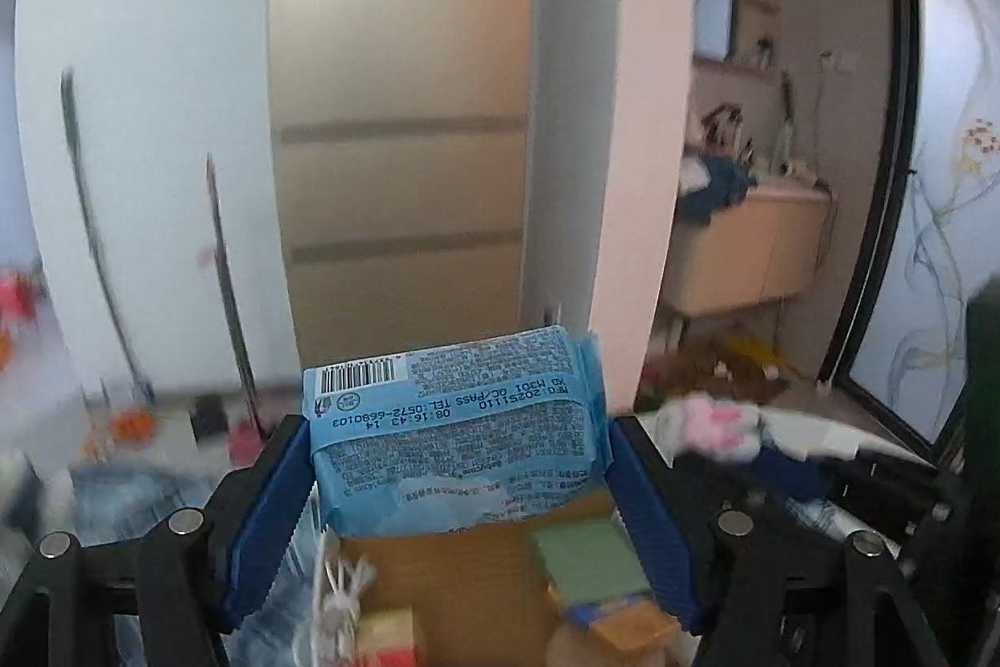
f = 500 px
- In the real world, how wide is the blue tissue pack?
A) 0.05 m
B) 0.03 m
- A)
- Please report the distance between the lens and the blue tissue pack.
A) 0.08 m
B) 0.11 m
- B)
